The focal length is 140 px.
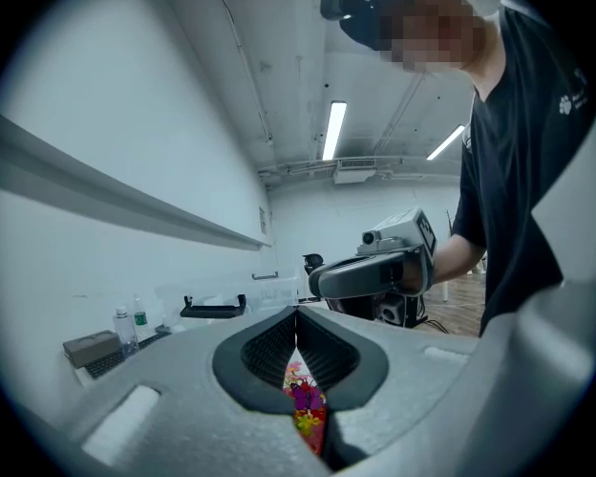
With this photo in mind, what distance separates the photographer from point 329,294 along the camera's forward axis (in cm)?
12.2

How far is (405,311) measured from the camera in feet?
0.457

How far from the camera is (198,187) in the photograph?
0.922 m

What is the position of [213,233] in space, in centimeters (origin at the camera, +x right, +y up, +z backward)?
(-81.2, 4.3, -127.1)

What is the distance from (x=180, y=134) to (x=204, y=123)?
0.451 meters

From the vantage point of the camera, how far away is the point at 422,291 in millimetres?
124

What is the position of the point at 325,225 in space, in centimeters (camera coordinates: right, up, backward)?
(57.9, 28.5, -302.2)

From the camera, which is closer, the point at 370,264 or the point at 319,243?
the point at 370,264

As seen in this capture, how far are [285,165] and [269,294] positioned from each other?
274.1cm

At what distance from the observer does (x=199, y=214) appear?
2.983 ft

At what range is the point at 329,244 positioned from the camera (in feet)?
9.734

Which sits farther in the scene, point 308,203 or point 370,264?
point 308,203

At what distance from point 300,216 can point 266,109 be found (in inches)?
81.75

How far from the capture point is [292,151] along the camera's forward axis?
231.7cm

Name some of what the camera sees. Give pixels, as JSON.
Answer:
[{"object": "flowers", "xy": [306, 407]}]

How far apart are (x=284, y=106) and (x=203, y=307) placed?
228.9cm

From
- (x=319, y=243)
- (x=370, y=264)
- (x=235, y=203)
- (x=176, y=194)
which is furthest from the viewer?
(x=319, y=243)

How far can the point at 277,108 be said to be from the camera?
152.8 cm
